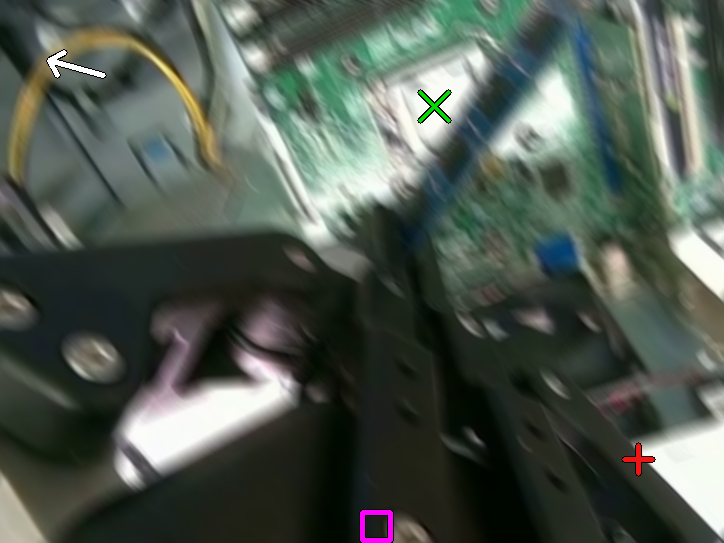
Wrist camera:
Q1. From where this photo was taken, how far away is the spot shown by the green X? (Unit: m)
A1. 0.322

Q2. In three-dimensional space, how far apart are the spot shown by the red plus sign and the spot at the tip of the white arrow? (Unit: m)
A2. 0.270

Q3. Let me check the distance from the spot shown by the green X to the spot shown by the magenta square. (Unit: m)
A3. 0.285

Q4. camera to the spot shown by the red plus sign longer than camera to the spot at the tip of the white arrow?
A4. No.

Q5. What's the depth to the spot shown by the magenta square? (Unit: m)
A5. 0.063

